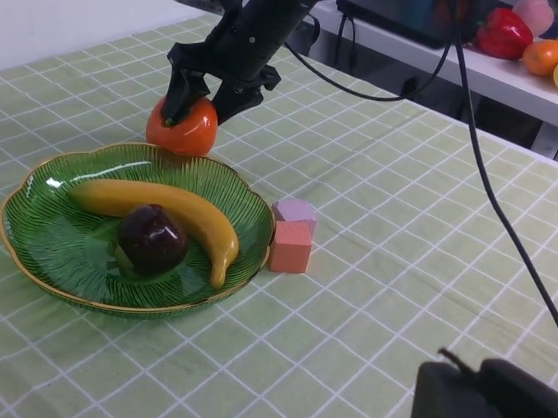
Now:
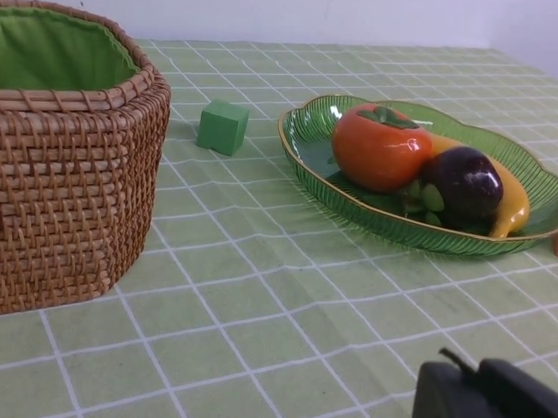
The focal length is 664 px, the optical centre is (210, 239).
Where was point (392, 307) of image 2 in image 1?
[137, 392]
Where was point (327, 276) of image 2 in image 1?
[76, 379]
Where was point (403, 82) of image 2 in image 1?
[123, 91]
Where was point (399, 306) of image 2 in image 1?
[143, 389]
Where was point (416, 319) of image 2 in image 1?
[158, 398]
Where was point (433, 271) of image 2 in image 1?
[169, 333]
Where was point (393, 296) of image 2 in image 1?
[137, 378]
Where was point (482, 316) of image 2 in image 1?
[213, 368]
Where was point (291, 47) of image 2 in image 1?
[6, 76]
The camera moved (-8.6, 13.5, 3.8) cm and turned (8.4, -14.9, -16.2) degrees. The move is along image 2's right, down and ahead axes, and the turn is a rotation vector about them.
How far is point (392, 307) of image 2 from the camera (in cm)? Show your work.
In image 1: (137, 392)
Lens distortion: small
With the camera's turn undone = (137, 392) rotated by (-8.4, 14.9, 16.2) degrees = (253, 494)
Disparity in y = 494 − 307 = 187 px
Pixels from centre = 494 − 239 = 255 px
Depth = (focal length × move down − pixels from centre × move ahead) ÷ disparity = (664 × 13.5 − 255 × 3.8) ÷ 187 = (8964 − 969) ÷ 187 = 7995 ÷ 187 = 42.8 cm
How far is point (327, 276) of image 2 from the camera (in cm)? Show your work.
In image 1: (76, 379)
Lens distortion: small
With the camera's turn undone = (76, 379) rotated by (-8.4, 14.9, 16.2) degrees = (199, 459)
Disparity in y = 459 − 276 = 183 px
Pixels from centre = 459 − 239 = 220 px
Depth = (focal length × move down − pixels from centre × move ahead) ÷ disparity = (664 × 13.5 − 220 × 3.8) ÷ 183 = (8964 − 836) ÷ 183 = 8128 ÷ 183 = 44.4 cm
